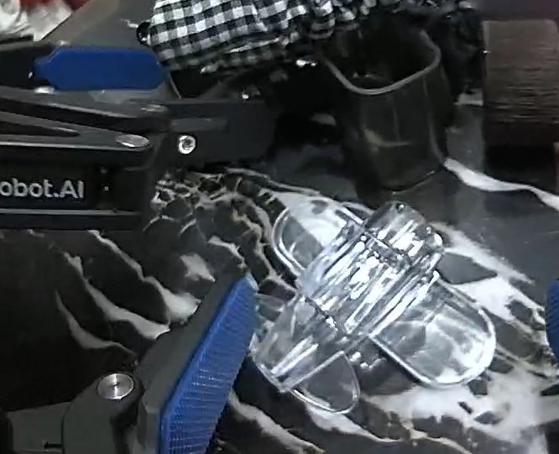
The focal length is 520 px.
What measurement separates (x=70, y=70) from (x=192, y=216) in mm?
77

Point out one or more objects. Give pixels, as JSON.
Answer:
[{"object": "clear clip", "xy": [368, 299]}]

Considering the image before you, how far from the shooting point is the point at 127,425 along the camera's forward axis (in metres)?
0.079

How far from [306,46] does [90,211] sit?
9.2 centimetres

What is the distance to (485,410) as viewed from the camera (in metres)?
0.119

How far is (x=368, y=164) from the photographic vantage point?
16.6 centimetres

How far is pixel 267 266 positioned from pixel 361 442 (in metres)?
0.065

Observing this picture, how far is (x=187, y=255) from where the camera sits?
182mm

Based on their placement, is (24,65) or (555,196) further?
(24,65)

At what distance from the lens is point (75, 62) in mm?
190

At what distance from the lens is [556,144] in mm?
158

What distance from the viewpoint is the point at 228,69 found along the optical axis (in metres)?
0.170

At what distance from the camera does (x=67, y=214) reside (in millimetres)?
110

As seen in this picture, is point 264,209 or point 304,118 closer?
point 264,209

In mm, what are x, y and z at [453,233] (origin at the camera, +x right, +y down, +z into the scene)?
(53, 3, 153)

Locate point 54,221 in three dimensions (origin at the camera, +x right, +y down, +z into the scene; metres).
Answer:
(-0.051, 0.000, 0.109)

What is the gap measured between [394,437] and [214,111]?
0.104 m

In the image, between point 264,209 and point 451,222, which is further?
point 264,209
